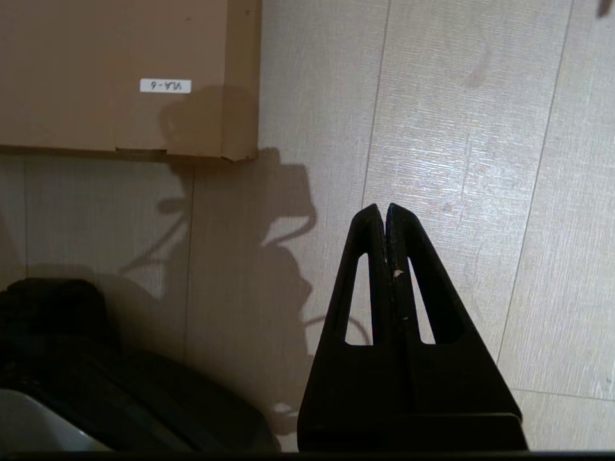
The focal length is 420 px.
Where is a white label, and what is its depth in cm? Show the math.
Location: (165, 86)
Edges: (139, 84), (191, 87)
Apparent span = √((191 - 139)² + (87 - 84)²) = 52 px
Physical span ≈ 4.1 cm
Distance = focal length × physical span / apparent span = 420 × 4.1 / 52 = 33.1 cm
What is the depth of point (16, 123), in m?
0.332
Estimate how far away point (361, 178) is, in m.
0.486
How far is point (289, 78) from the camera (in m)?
0.465
